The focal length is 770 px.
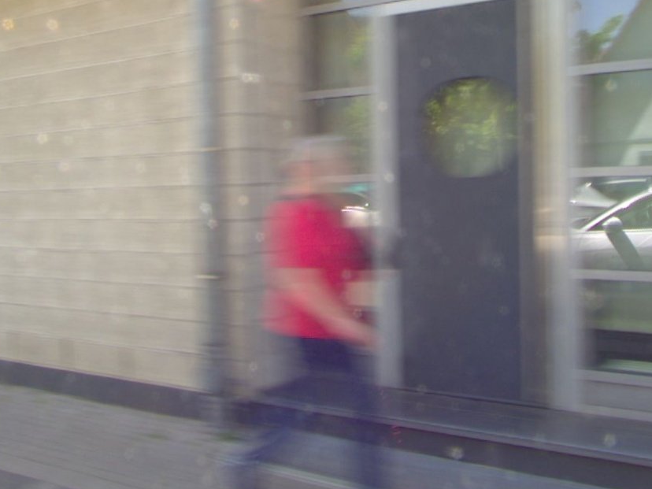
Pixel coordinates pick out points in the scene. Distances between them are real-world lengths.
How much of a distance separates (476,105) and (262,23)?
1.38 meters

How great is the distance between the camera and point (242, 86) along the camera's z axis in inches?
177

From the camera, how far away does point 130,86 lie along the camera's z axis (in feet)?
16.2

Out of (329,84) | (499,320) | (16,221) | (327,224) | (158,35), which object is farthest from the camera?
(16,221)

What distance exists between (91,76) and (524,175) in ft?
9.50

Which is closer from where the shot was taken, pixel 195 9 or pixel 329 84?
pixel 195 9

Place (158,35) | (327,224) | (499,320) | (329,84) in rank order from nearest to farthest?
(327,224) → (499,320) → (158,35) → (329,84)

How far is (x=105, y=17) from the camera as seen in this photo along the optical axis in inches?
198

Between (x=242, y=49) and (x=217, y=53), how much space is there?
0.49 ft

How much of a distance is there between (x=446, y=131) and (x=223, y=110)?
1363mm

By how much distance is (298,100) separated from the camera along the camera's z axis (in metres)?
4.95

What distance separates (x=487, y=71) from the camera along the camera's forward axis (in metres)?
4.29

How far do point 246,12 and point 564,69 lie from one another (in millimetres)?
1852

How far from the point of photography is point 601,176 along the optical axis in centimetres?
403

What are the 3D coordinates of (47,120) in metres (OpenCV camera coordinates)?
(-1.97, -0.84, 5.40)

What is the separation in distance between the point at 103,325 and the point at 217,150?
1542mm

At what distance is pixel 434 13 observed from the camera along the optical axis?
4443 millimetres

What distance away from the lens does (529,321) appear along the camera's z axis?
429 centimetres

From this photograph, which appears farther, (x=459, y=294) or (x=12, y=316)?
(x=12, y=316)

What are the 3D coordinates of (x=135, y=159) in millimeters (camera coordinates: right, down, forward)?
(-1230, -532, 4959)

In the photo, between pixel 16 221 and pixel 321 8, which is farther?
pixel 16 221

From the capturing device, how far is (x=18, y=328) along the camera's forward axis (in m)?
5.74

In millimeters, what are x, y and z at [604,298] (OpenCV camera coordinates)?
(1542, 280, 4311)
